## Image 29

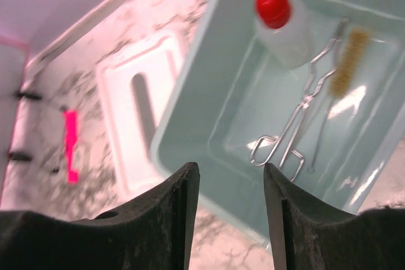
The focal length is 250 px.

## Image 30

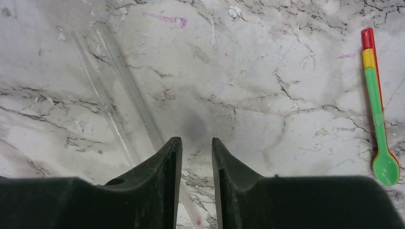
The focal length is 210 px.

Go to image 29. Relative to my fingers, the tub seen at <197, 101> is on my left.
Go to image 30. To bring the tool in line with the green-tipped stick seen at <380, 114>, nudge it right.
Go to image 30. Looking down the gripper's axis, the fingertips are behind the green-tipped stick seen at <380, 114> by 1.7 cm.
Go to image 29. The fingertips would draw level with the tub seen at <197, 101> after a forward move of 14.0 cm.
